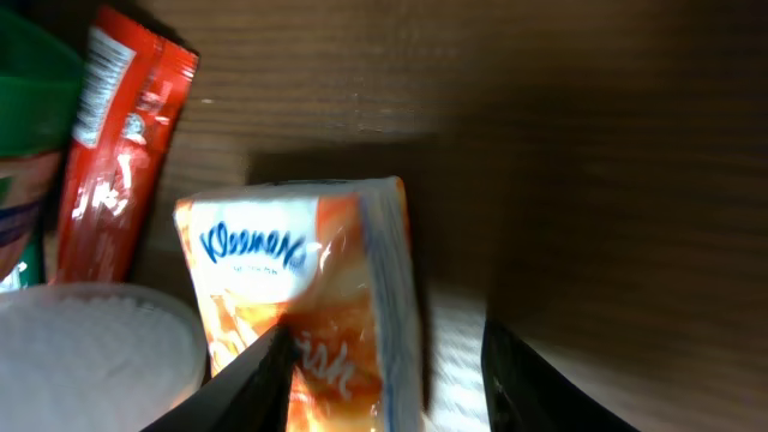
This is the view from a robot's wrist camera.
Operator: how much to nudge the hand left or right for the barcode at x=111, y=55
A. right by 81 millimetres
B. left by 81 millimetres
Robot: B
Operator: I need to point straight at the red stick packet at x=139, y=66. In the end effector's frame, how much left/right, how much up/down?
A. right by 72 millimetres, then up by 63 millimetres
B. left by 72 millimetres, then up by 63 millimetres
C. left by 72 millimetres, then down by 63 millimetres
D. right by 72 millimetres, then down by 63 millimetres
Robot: B
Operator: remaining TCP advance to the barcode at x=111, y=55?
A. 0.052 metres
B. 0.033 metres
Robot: A
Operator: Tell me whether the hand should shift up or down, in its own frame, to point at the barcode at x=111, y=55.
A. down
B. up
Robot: B
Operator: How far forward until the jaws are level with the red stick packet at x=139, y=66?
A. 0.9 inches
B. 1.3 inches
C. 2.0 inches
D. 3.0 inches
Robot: C
